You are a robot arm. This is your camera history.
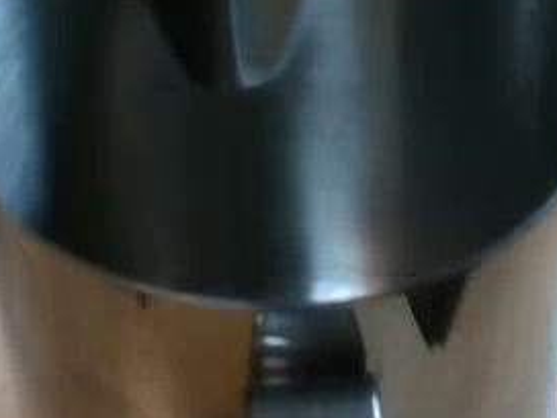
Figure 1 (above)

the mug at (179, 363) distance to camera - 12.5cm
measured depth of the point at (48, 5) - 15.6cm
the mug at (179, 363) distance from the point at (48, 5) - 5.5cm
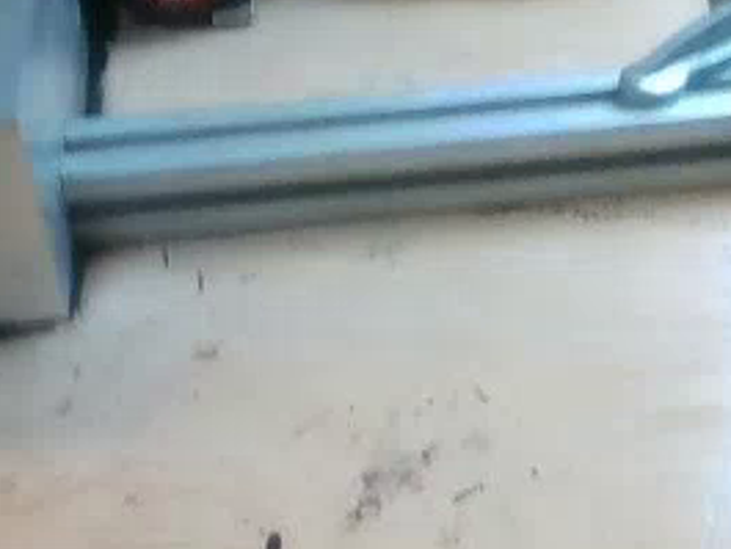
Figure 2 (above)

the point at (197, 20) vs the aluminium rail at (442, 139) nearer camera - the aluminium rail at (442, 139)
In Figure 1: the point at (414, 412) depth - 13.3cm
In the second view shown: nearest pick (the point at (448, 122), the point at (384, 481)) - the point at (384, 481)
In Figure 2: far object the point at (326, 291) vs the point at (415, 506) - the point at (326, 291)
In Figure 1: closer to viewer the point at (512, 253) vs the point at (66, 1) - the point at (512, 253)
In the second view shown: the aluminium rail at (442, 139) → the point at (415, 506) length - 13.0cm
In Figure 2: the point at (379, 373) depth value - 48.6cm
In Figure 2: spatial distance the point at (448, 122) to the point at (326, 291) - 6.7cm
